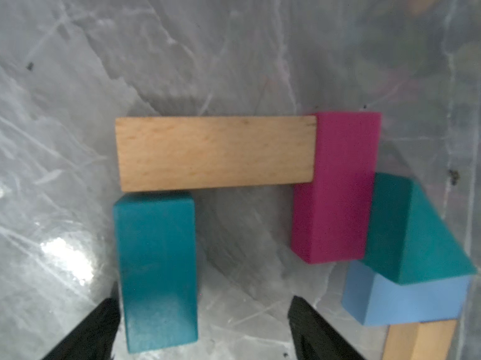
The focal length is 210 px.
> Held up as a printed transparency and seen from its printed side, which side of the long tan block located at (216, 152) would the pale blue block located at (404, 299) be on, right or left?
right
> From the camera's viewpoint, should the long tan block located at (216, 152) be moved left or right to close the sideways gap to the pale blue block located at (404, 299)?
right
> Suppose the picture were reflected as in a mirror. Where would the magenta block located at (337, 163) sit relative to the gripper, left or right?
left
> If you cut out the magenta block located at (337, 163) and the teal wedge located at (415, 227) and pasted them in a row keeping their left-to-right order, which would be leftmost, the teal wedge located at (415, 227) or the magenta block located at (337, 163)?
the magenta block
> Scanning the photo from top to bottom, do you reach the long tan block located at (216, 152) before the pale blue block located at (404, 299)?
yes
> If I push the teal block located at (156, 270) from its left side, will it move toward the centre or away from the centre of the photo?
toward the centre
